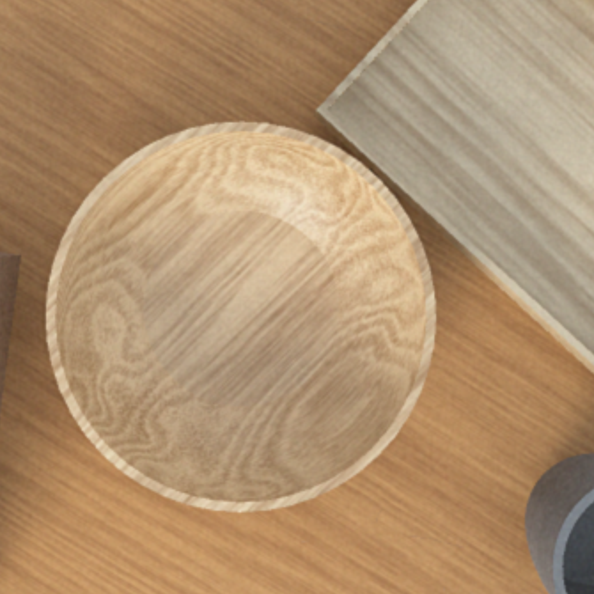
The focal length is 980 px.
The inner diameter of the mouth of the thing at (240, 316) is 169 mm.
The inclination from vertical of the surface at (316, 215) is 52°.
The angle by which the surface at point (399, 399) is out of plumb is 14°.
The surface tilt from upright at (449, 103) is 90°.
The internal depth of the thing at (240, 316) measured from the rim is 50 mm.
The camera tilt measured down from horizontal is 85°.
